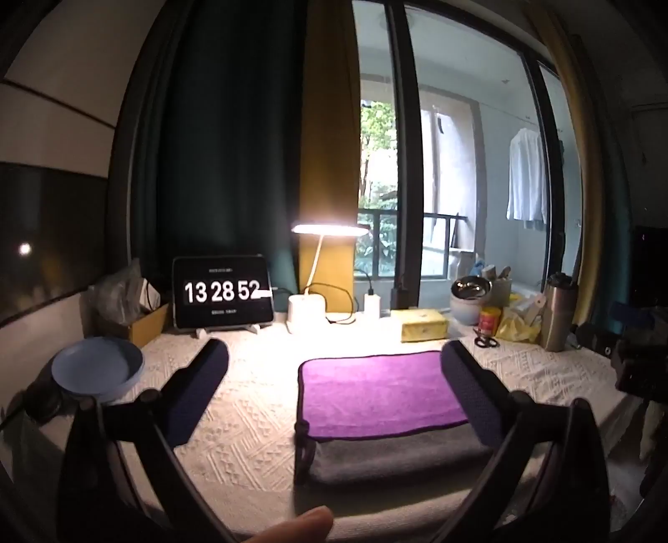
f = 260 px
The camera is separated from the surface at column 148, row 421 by 5cm.
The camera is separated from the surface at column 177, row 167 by 56cm.
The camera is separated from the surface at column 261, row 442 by 25cm.
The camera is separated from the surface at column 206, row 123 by 54cm.
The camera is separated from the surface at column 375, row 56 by 80cm.
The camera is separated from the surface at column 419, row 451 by 24cm.
